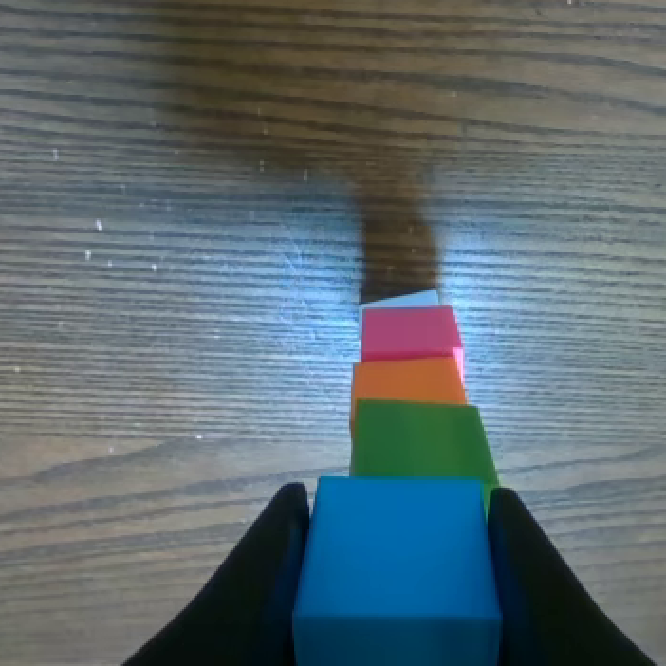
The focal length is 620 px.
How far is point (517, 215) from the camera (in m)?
0.193
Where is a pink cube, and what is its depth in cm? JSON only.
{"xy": [407, 333], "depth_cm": 16.5}
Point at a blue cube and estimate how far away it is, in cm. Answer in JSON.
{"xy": [399, 592], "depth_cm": 7.9}
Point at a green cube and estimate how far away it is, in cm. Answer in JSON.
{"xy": [420, 439], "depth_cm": 11.5}
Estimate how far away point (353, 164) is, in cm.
18.5
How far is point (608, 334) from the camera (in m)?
0.212
